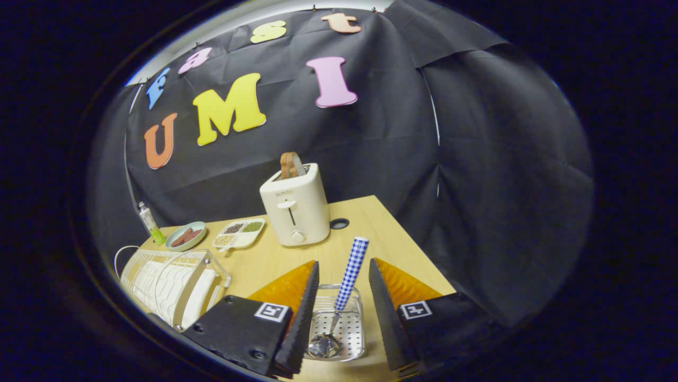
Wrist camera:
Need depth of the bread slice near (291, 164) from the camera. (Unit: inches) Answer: 14.7 in, roughly.
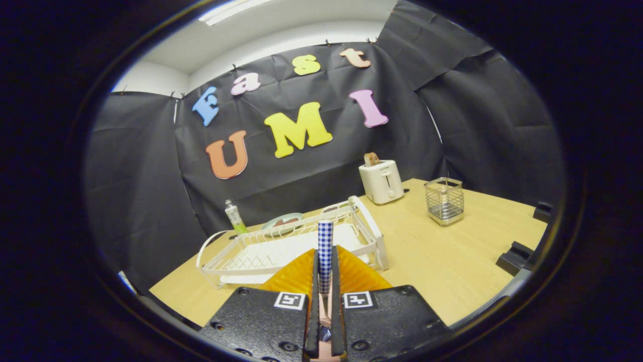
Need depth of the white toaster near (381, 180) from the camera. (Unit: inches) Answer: 22.4 in, roughly.
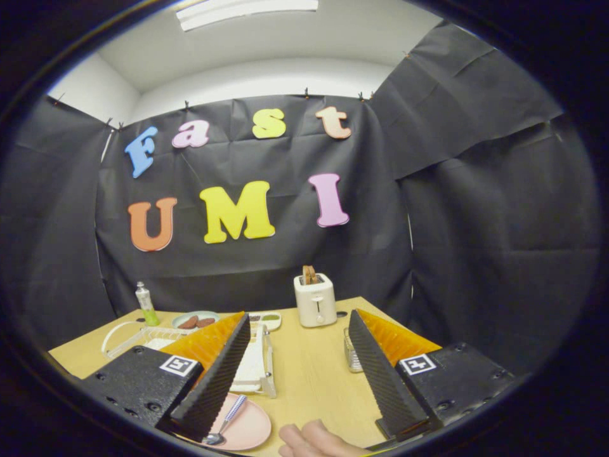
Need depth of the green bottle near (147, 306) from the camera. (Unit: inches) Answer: 22.7 in, roughly.
